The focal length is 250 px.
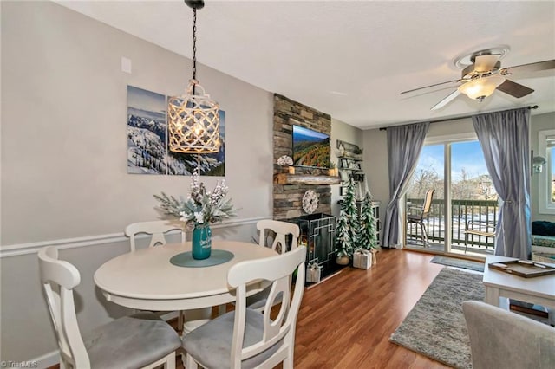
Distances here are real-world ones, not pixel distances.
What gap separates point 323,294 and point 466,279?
214cm

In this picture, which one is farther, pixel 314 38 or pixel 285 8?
pixel 314 38

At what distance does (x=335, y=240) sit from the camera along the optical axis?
158 inches

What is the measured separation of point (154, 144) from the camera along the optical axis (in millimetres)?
2215

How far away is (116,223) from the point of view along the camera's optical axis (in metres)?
2.03

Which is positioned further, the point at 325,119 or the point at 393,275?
the point at 325,119

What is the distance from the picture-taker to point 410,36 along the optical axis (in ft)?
6.63

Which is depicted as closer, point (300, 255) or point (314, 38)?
point (300, 255)

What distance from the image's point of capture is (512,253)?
381 centimetres

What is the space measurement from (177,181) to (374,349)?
2.26m

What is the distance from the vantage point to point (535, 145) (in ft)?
13.3

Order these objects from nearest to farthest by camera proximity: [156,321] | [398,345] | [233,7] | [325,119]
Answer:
[156,321] → [233,7] → [398,345] → [325,119]

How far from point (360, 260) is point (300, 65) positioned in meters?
3.02

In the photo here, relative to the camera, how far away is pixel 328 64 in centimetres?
253

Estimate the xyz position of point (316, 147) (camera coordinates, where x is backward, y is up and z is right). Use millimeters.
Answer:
(-4082, 611, 640)

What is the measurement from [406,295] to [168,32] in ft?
12.1

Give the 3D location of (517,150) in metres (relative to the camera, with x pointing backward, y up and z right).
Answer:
(-3.82, 0.53, 3.72)

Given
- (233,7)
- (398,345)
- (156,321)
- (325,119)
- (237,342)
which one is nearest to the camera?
(237,342)

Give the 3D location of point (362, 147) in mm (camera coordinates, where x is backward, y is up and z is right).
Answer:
(-5699, 853, 1957)

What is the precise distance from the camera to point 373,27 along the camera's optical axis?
6.25ft

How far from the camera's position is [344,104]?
3.85 m

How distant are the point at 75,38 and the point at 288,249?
2835 millimetres

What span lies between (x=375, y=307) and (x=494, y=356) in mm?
1817
